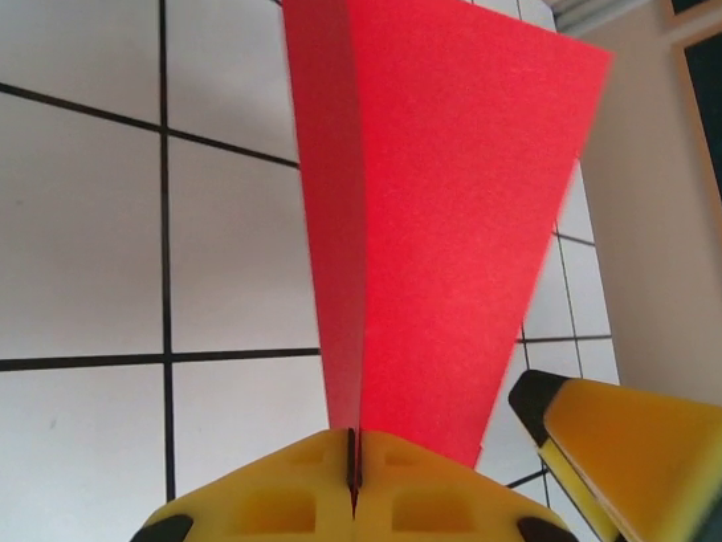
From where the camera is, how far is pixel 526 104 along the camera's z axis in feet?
0.323

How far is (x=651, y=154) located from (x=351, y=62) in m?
0.639

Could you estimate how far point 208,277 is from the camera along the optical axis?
23.2 centimetres

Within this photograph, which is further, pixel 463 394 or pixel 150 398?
pixel 150 398

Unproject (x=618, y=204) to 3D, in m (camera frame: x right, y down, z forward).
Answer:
(0.310, -0.080, 0.637)

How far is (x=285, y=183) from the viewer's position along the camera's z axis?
0.902 ft

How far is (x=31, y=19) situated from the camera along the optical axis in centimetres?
19.7

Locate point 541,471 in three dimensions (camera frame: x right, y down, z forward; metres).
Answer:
(0.138, 0.153, 0.403)

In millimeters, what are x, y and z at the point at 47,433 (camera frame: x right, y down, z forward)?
(-107, 56, 175)

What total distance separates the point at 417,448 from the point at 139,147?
18.9 cm

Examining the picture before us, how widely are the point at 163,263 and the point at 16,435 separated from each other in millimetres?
82

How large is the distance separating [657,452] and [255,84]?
24.3 cm

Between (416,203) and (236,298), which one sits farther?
(236,298)

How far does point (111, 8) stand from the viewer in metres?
0.223

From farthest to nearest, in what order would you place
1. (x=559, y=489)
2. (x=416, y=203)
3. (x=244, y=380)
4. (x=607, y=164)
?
(x=607, y=164), (x=559, y=489), (x=244, y=380), (x=416, y=203)

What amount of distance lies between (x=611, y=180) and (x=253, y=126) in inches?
20.63

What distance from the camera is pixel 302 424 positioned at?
0.253 m

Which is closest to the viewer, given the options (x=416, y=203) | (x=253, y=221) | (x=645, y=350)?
(x=416, y=203)

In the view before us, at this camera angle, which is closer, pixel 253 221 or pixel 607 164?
pixel 253 221

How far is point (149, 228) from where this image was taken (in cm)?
21.6

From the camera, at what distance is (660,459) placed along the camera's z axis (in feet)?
0.357

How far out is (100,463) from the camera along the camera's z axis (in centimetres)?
18.5

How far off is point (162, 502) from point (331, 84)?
0.573 ft
